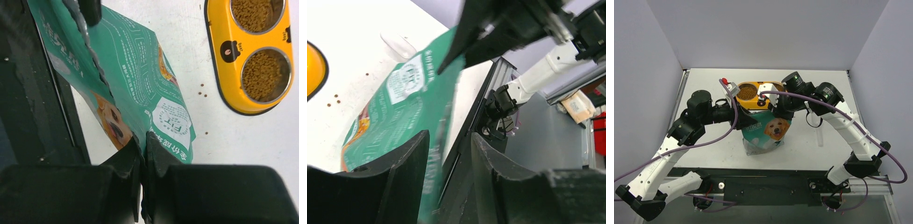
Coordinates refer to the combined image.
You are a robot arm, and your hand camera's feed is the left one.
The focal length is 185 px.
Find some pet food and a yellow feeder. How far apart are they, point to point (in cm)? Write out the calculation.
Pet food: at (261, 75), depth ≈ 44.7 cm
Yellow feeder: at (217, 28), depth ≈ 43.8 cm
Gap across the image ≈ 15.8 cm
Depth gap = 44.7 - 43.8 = 0.9 cm
Straight-line distance = √(gap across the image² + depth gap²) = √(15.8² + 0.9²) = 15.8 cm
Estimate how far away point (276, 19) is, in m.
0.431
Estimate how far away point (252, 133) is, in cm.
51.6
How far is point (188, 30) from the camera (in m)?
0.450
